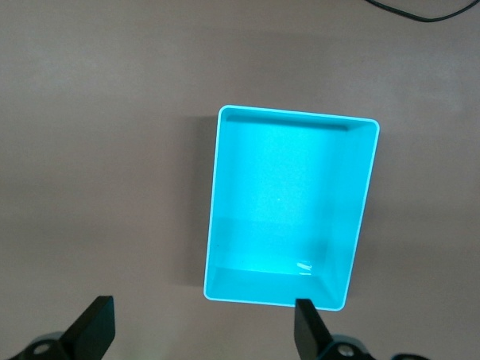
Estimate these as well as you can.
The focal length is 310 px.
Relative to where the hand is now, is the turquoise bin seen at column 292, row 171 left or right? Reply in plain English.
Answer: Aligning the TCP with the turquoise bin seen at column 292, row 171 requires a shift to the right.
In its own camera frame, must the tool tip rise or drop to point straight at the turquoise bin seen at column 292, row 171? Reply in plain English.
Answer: From the wrist cam's viewpoint, getting the tool on the turquoise bin seen at column 292, row 171 means going up.
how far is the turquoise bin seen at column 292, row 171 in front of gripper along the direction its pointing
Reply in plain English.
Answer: For the fingertips to be even with the turquoise bin seen at column 292, row 171, the arm must advance 15.1 inches.
